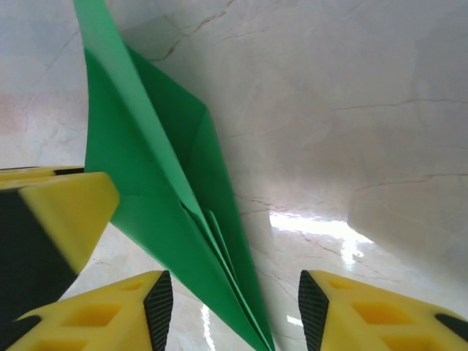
> sideways + vertical offset from gripper axis to the paper plane at (146, 161)
Options: 1.6 inches right, 0.7 inches up | 1.6 inches left, 0.7 inches up
1.6 inches left, 0.7 inches up
> Say the depth of the paper plane at (146, 161).
Options: 10.1 inches | 2.8 inches | 5.4 inches | 19.1 inches
5.4 inches
